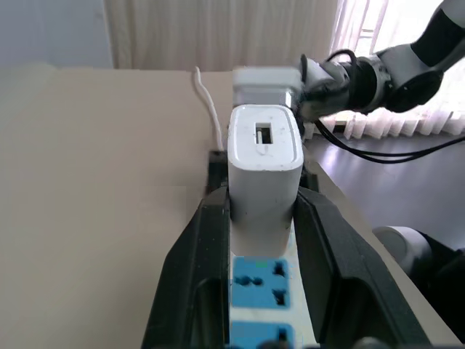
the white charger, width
21 mm
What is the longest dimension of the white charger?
56 mm
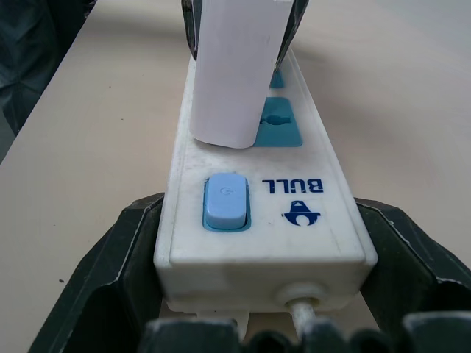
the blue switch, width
11 mm
